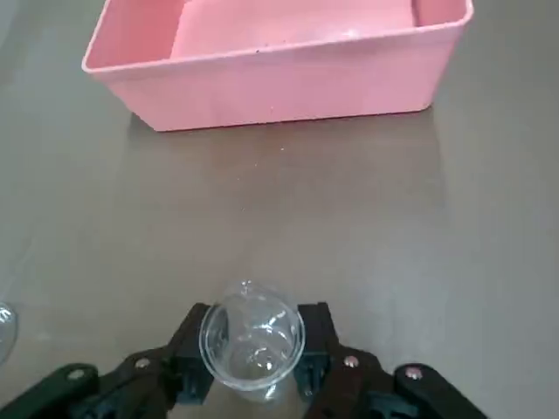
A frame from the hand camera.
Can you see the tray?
Yes
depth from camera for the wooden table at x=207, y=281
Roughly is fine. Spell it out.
Not in view
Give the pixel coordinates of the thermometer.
No thermometer in view
